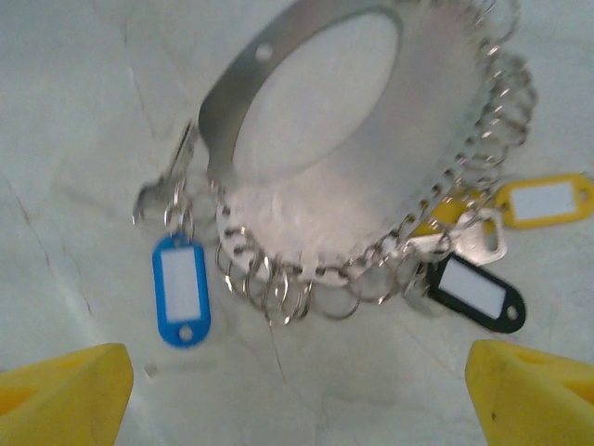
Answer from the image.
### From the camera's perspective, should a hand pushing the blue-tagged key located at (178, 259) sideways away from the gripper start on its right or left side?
right

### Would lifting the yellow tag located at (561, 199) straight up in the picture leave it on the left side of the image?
no

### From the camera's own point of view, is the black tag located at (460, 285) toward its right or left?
right

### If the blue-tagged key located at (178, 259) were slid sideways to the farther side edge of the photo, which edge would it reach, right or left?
right

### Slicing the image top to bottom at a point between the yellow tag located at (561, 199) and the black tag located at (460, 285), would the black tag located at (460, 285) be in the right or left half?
left

